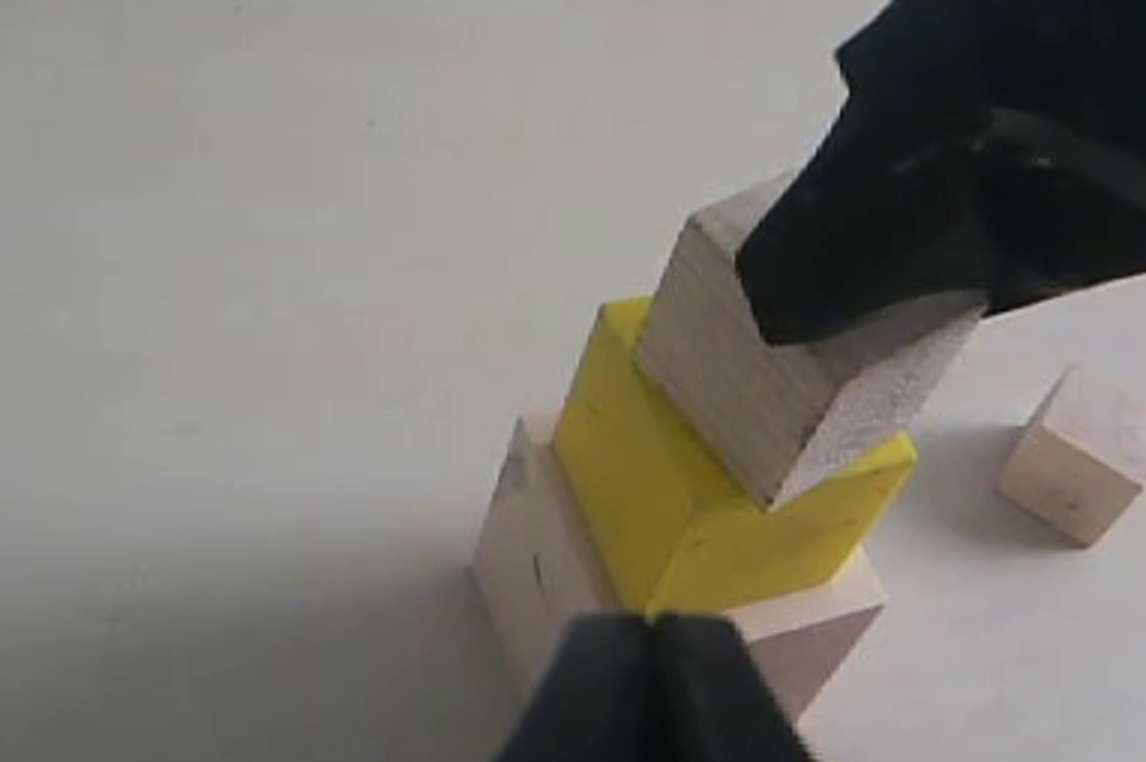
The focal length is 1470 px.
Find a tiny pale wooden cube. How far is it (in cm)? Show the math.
Location: (1084, 460)
Edge pixels: (1045, 518), (1125, 395)
Span in the image = sqrt((1125 - 1045)^2 + (518 - 395)^2) = 147 px
Actual span: about 5.2 cm
Distance from the camera = focal length * actual span / span in the image = 1470 * 5.2 / 147 = 52.0 cm
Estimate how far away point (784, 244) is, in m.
0.279
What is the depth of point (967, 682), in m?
0.479
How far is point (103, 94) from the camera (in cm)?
54.7
